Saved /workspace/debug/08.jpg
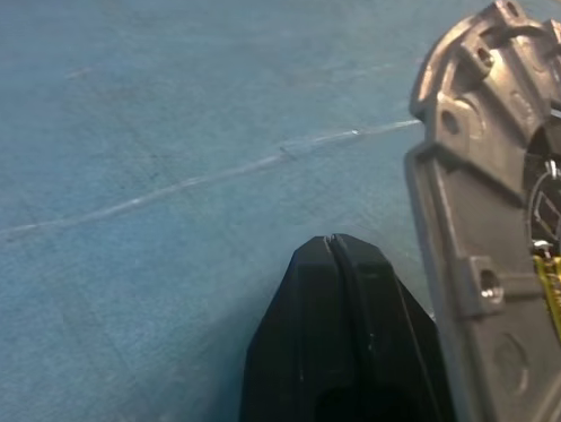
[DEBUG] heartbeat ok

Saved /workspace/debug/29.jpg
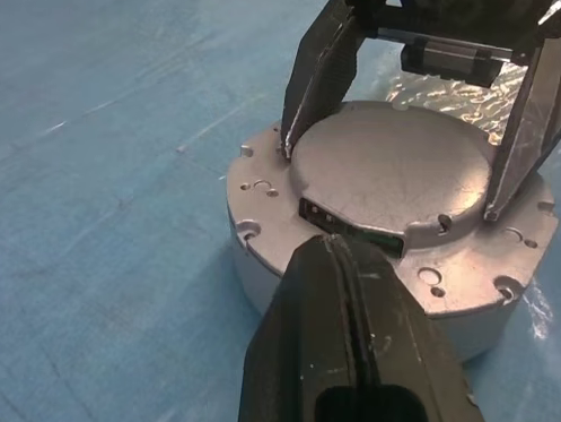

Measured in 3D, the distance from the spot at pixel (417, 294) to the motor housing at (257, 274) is 4.0cm.
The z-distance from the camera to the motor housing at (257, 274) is 11.6cm.
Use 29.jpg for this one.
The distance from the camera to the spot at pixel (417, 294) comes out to 10.3cm.
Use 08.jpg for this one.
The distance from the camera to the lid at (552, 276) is 7.8cm.
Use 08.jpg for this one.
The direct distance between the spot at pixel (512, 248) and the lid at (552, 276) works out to 2.1cm.
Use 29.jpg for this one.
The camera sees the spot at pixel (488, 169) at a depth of 12.8cm.
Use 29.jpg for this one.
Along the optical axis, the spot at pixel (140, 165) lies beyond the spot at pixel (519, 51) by 4.0cm.
